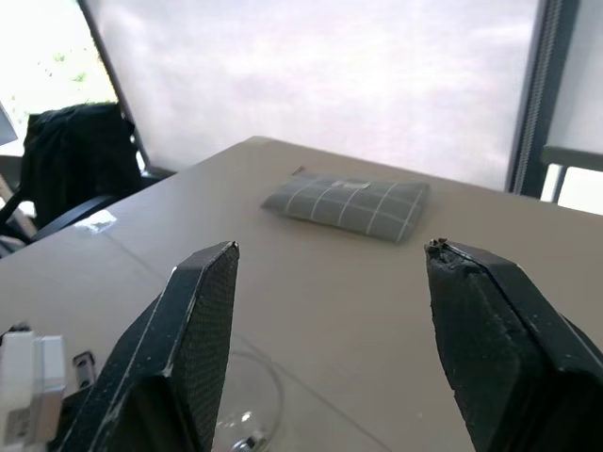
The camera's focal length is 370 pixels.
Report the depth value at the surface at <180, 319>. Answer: 0.064 m
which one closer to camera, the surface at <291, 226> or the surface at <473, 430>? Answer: the surface at <473, 430>
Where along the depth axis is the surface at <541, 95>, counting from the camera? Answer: 0.576 m
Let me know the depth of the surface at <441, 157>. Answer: 0.756 m
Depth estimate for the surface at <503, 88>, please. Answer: 0.626 m
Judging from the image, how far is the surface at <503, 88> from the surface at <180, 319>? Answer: 0.717 m
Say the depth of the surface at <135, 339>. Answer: 0.063 m
